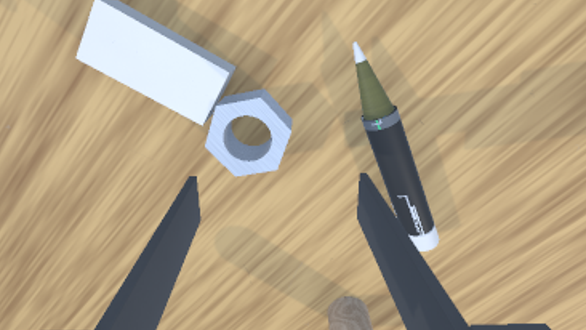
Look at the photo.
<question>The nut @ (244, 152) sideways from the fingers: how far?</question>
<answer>left by 0.7 inches</answer>
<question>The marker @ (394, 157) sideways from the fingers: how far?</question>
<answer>right by 2.3 inches</answer>
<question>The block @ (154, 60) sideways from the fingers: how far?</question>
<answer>left by 2.3 inches</answer>
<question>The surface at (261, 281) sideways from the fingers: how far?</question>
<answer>left by 0.4 inches</answer>
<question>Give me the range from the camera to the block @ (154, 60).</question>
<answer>5.8 inches</answer>
